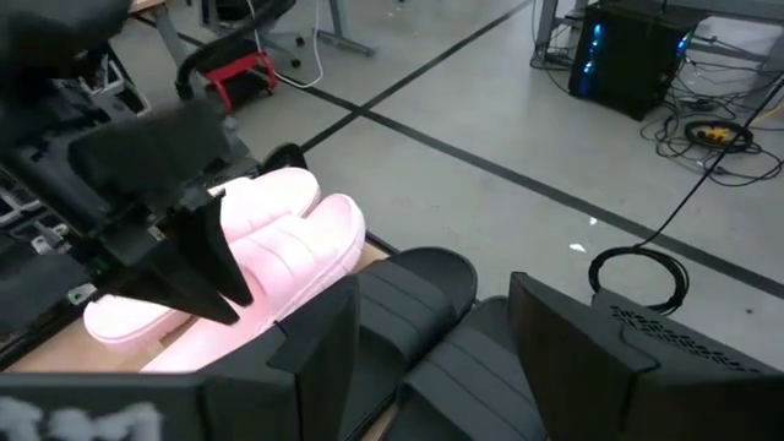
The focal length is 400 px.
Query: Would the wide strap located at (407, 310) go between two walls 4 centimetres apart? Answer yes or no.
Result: no
